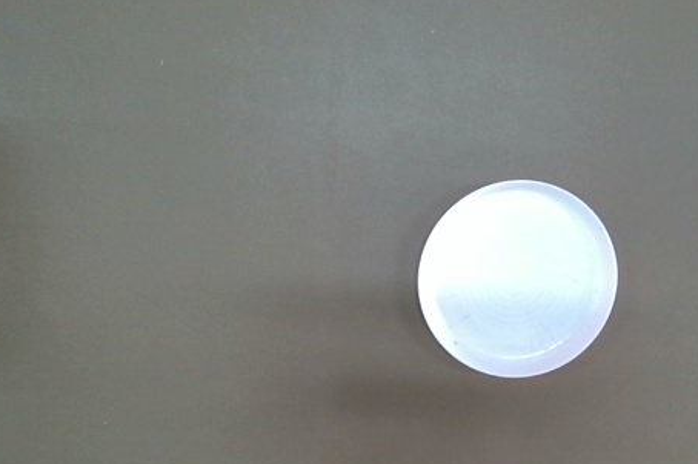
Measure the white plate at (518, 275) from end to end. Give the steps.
Actual span ≈ 18.5 cm
Edges: (418, 278), (617, 278)
Span in the image = 617 - 418 = 199 px
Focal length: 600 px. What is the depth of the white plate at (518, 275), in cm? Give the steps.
Depth = focal length · actual span / span in the image = 600 · 18.5 / 199 = 55.8 cm
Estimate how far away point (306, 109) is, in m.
0.534
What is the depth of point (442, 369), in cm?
58.7
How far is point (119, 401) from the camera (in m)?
0.590
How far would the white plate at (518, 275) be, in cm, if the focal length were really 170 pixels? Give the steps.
Depth = focal length · actual span / span in the image = 170 · 18.5 / 199 = 15.8 cm
